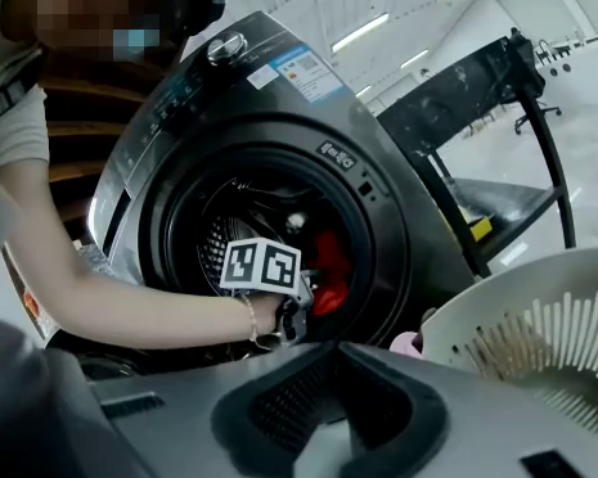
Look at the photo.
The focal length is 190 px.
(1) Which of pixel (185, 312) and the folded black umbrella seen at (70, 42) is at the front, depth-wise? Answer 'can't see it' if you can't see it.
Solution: can't see it
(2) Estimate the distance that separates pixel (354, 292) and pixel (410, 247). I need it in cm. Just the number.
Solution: 13
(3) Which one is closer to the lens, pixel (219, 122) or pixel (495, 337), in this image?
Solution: pixel (495, 337)
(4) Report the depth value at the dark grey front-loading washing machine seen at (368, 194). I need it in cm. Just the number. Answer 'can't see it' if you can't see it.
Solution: 28
